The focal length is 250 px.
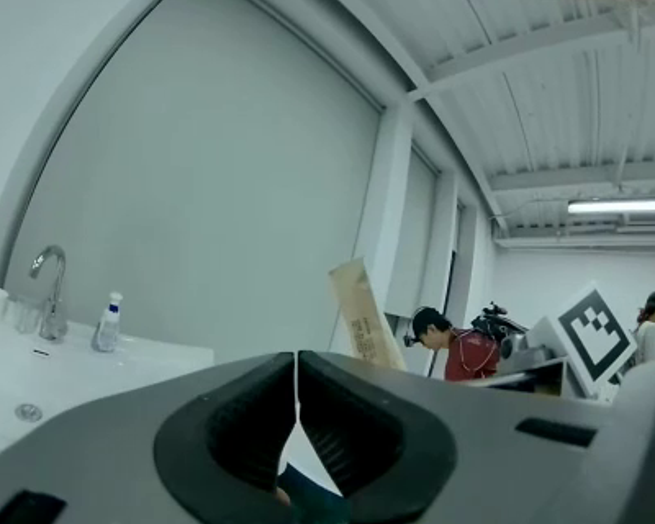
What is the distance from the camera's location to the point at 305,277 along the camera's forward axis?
1.197 metres

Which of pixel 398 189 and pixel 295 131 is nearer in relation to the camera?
pixel 295 131

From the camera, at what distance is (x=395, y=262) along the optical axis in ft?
5.764

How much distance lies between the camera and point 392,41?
44.33 inches

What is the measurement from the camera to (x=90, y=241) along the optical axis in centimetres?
58.7

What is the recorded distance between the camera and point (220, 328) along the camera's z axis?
0.920 meters

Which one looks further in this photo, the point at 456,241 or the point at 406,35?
the point at 456,241

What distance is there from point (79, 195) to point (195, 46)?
779mm

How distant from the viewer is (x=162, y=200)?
29.17 inches

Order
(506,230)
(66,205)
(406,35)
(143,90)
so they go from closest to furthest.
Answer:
(66,205) → (143,90) → (406,35) → (506,230)

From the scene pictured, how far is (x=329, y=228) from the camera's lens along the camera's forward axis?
1286mm

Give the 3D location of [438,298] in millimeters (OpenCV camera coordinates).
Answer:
(887, 301, 1933)

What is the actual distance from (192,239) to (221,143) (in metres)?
0.412

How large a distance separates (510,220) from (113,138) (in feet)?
13.760

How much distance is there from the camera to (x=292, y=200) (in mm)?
1117

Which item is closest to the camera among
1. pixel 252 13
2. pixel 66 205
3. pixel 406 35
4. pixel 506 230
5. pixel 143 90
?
pixel 66 205

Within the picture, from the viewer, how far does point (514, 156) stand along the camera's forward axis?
2.013 metres

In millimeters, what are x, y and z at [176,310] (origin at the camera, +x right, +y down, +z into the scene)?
(-547, 187, 799)

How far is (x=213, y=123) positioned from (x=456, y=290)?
2.627 metres

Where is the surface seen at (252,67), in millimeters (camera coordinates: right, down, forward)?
(-328, -909, 918)

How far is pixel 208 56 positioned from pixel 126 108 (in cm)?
43.8

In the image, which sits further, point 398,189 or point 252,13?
point 398,189

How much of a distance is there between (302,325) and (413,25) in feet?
6.208
